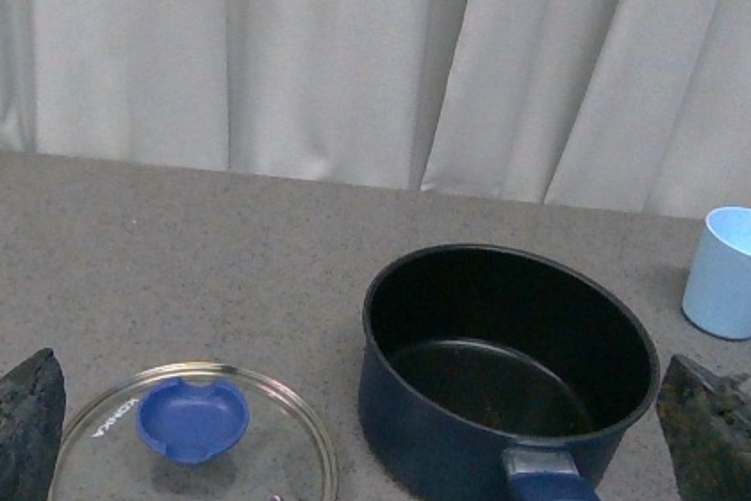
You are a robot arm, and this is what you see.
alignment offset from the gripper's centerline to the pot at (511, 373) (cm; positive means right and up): [15, -26]
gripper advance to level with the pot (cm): 31
